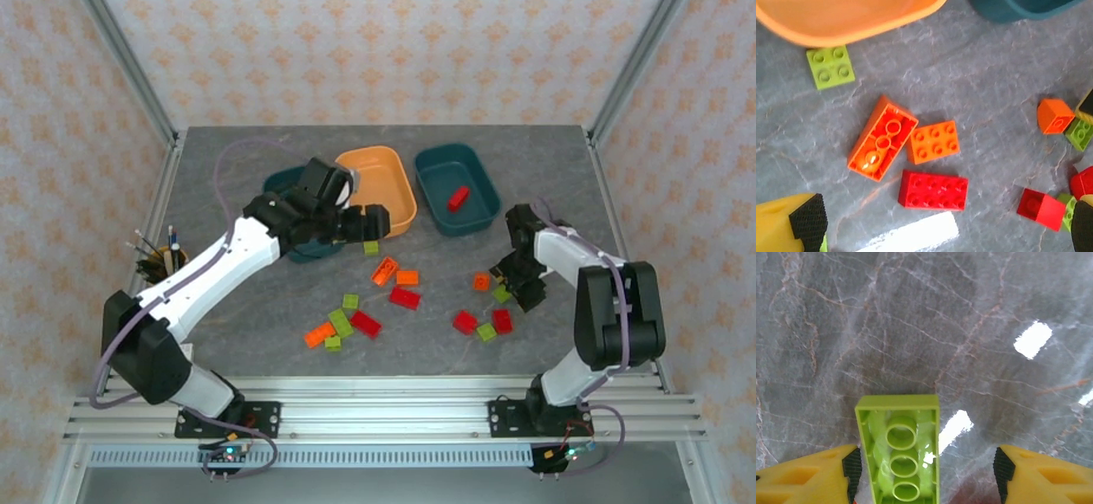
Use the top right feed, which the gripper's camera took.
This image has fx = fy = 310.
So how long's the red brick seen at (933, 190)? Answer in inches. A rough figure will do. Roughly 3 in.
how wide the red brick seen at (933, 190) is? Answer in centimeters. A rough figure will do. Roughly 3 cm.
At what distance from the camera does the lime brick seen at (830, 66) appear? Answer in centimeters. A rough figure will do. Roughly 25 cm.
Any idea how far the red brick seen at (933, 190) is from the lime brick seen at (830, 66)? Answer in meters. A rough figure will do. Roughly 0.14 m.
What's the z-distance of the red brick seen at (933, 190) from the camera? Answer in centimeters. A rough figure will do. Roughly 29 cm.
